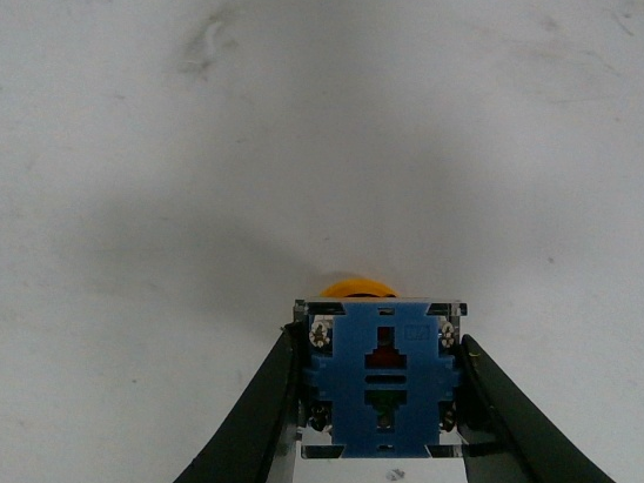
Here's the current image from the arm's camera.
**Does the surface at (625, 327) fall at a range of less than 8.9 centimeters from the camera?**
No.

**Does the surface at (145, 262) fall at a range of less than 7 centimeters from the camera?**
No.

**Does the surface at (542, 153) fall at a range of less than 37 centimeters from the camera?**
Yes.

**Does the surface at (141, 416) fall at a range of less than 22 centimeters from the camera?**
Yes.

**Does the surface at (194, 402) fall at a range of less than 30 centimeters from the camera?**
Yes.

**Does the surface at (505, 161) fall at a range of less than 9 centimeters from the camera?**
No.

